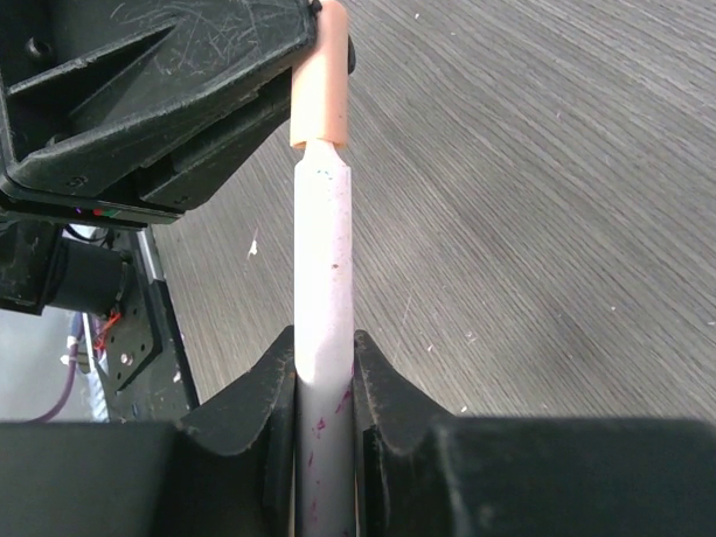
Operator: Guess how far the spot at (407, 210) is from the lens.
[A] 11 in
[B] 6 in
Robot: [A]
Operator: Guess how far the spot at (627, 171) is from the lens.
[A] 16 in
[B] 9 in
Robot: [B]
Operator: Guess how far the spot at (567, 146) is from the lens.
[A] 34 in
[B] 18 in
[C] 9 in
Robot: [C]
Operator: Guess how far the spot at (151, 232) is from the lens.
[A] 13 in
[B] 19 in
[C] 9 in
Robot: [B]
